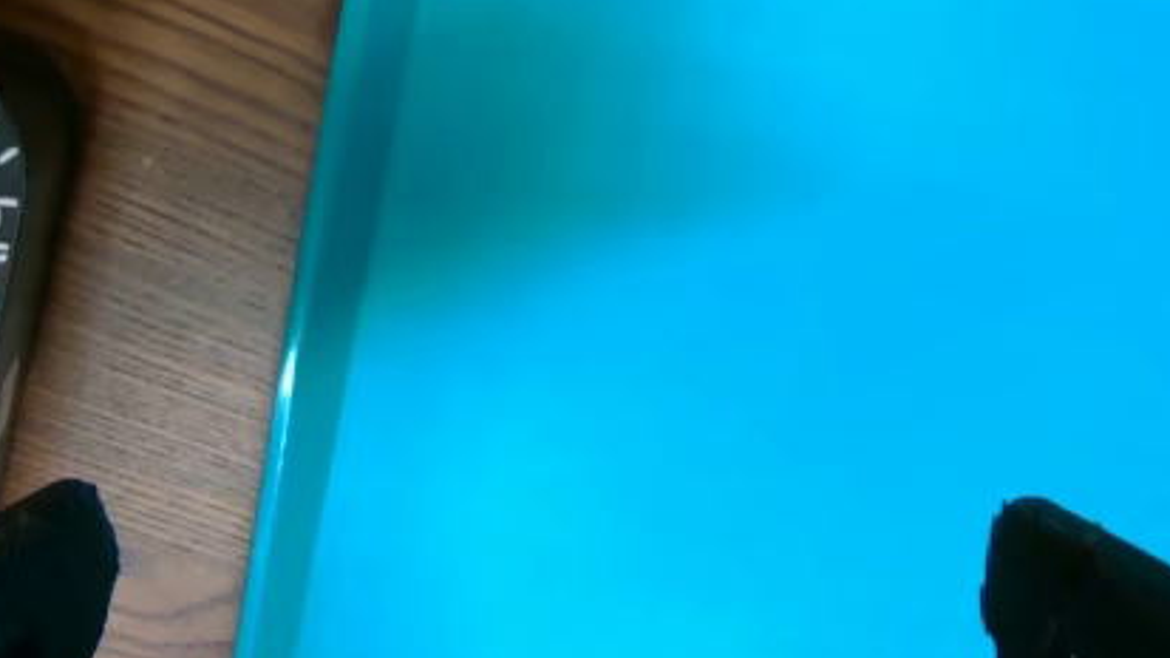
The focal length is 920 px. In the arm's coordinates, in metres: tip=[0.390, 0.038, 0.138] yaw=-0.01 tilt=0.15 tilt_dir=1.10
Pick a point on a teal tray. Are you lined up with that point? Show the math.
Teal tray: pixel (885, 191)
Where the gripper would land: (512, 161)
Offset right in the image ≈ 0.097 m
Offset up in the image ≈ -0.008 m
Image right, in the arm's axes = (cos(yaw), sin(yaw)) = (cos(-0.01), sin(-0.01)) = (1.000, -0.010)
Image up, in the arm's axes = (-sin(yaw), cos(yaw)) = (0.010, 1.000)
Move = offset right * image right + offset up * image up = 0.097 * (1.000, -0.010) + (-0.008) * (0.010, 1.000) = (0.097, -0.009) m
Goal = tip + move = (0.390, 0.038) + (0.097, -0.009) = (0.487, 0.029) m
Distance to move = sqrt(0.097^2 + (-0.009)^2) = 0.097 m
Lined up (within 0.02 m)? 0.097 >= 0.02, so no
